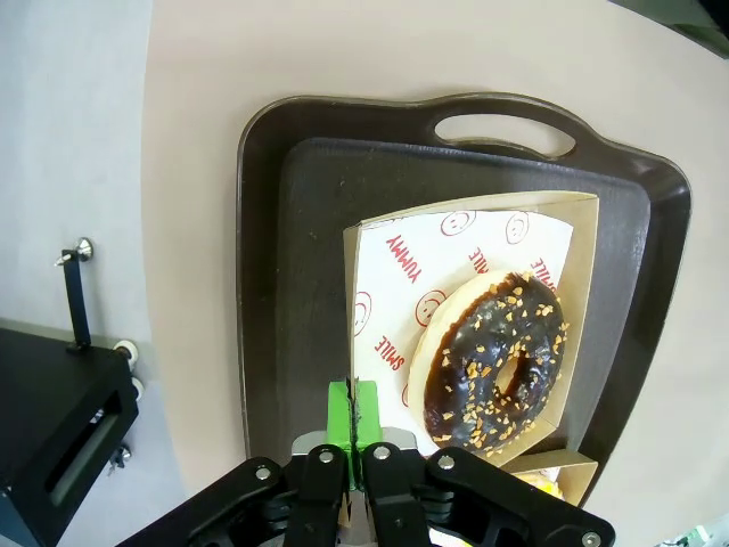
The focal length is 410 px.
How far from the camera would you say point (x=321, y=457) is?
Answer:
I'd estimate 3.9 in.
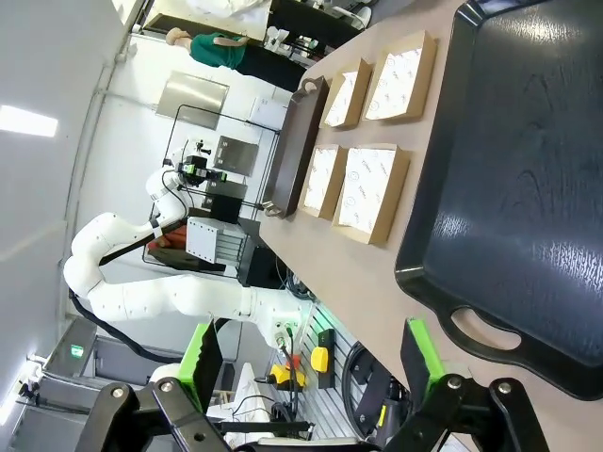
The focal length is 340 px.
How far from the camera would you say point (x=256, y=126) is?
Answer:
I'd estimate 164.7 in.
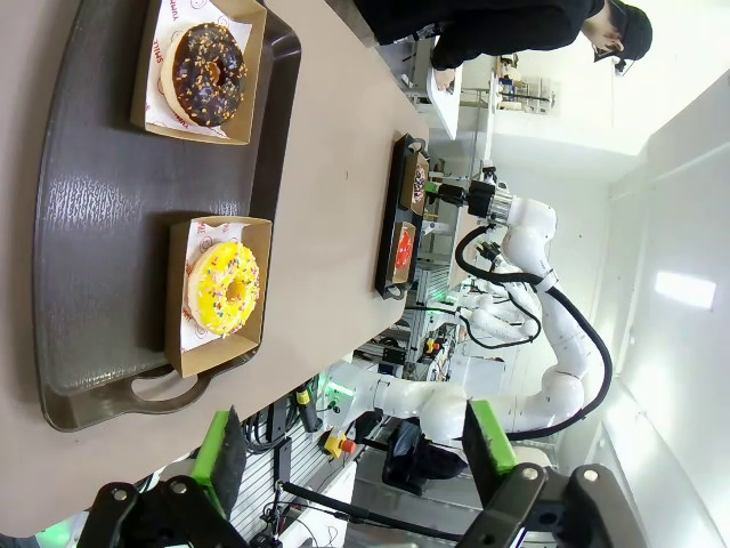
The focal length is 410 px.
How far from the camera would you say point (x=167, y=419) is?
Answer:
I'd estimate 14.7 in.
